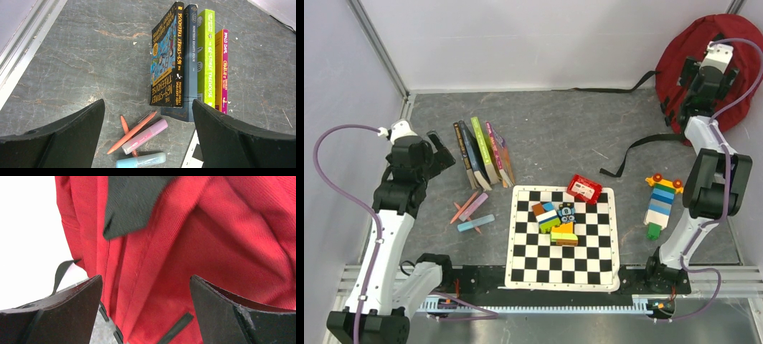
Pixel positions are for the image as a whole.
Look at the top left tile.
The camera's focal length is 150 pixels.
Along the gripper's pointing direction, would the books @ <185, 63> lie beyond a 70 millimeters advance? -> Yes
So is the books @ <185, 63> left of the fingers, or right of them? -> right
